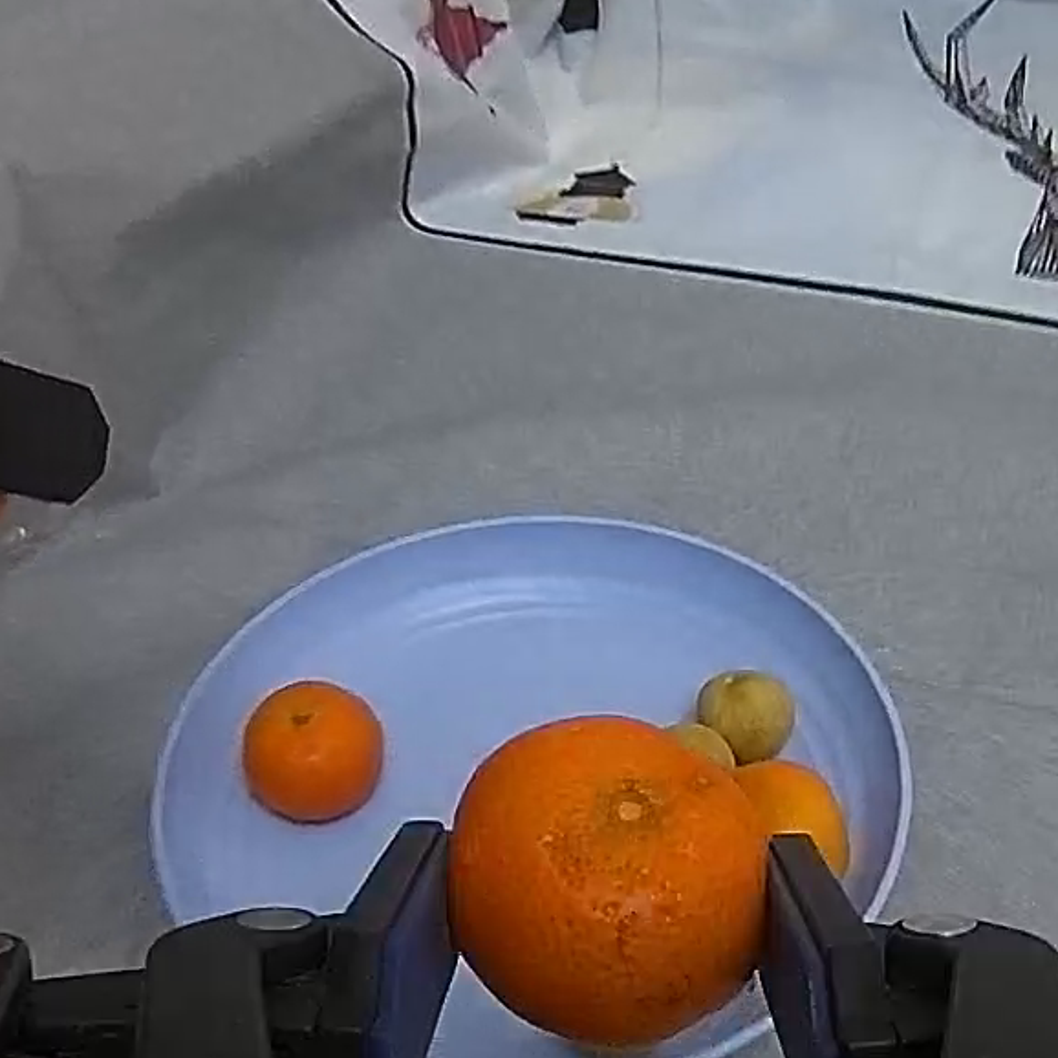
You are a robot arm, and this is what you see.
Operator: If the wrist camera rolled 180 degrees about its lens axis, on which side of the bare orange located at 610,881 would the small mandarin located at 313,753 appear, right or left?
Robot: right
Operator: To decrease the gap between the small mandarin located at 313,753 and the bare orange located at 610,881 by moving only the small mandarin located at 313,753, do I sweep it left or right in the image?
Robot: right
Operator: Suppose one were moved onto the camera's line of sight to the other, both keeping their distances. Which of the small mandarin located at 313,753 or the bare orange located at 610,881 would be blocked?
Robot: the small mandarin
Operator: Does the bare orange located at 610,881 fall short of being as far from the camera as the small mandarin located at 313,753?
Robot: yes
